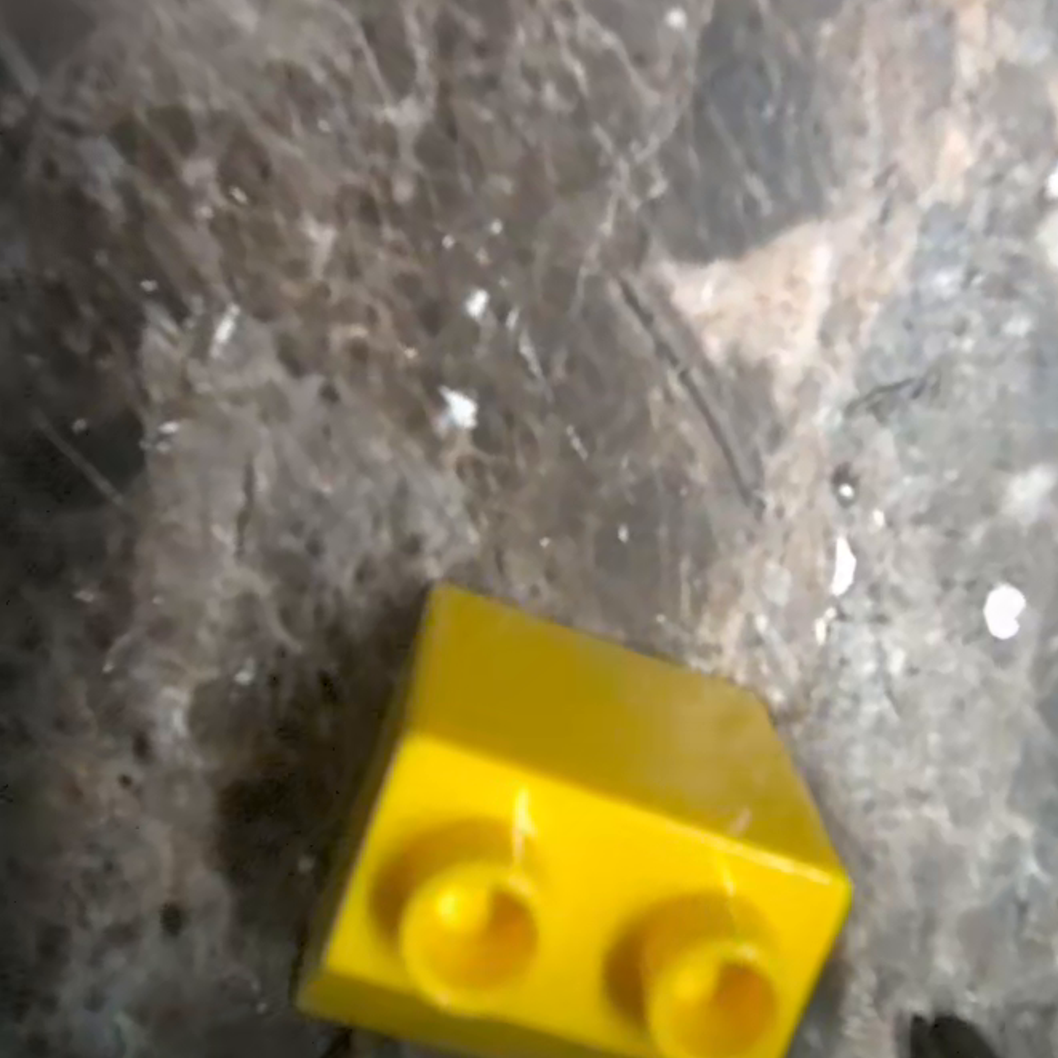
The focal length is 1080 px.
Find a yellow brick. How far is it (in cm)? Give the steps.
Location: (586, 895)
Edges: (364, 795), (826, 955)
Span in pixels = sqrt((826 - 364)^2 + (955 - 795)^2) = 489 px
True span ≈ 3.3 cm
Distance = focal length * true span / span in pixels = 1080 * 3.3 / 489 = 7.3 cm
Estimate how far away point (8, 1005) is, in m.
0.098
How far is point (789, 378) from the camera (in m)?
0.094
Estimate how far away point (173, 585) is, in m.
0.092
